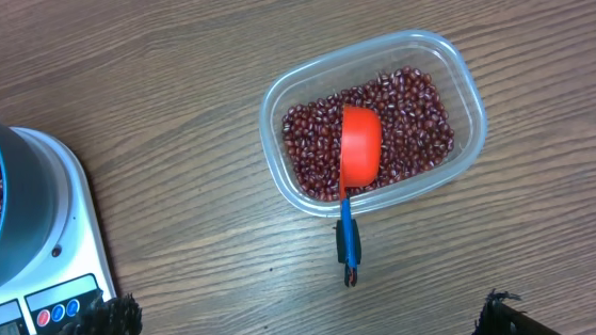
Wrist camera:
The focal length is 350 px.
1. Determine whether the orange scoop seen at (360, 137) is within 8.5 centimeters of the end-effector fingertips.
No.
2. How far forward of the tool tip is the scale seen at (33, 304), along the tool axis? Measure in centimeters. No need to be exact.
16 centimeters.
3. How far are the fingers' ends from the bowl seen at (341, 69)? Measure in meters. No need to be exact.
0.22 meters.
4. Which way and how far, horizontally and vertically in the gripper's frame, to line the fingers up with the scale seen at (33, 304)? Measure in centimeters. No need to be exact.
Left 25 centimeters, then down 15 centimeters.
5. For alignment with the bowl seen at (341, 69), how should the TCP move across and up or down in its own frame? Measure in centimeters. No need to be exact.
Right 2 centimeters, then up 4 centimeters.
